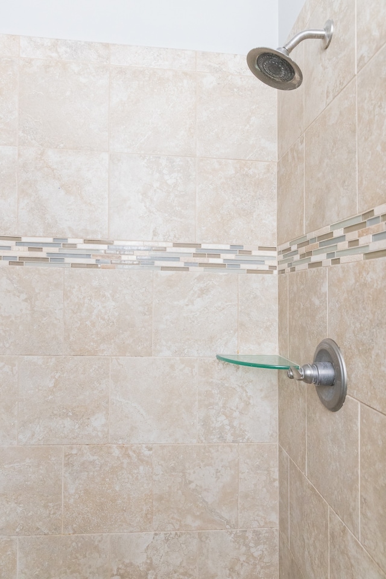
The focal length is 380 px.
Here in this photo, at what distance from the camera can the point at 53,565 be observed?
1400 mm

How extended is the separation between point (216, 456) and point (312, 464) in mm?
444

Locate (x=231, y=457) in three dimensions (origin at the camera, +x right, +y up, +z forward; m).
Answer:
(0.15, -0.65, 1.47)

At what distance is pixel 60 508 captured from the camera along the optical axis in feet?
4.63

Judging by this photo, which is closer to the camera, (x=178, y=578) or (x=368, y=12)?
(x=368, y=12)

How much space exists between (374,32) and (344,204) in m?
0.37

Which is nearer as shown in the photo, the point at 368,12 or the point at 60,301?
the point at 368,12

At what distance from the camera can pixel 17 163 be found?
1.42 m

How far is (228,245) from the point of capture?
150 centimetres

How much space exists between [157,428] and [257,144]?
3.85 feet

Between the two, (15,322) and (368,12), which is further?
(15,322)

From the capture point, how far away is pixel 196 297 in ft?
4.86

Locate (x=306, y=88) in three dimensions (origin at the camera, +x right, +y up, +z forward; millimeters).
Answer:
(362, 639, 1211)

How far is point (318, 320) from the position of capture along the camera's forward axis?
3.63ft

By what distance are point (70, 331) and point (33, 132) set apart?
761 millimetres

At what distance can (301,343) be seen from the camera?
1.25m

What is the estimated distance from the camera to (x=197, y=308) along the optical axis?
148 centimetres

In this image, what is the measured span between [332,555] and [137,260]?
3.60 ft

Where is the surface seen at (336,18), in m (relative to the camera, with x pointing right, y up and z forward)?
(0.38, 0.71, 1.00)

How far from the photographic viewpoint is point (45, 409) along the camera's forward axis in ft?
4.66

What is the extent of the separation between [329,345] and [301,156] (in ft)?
2.10
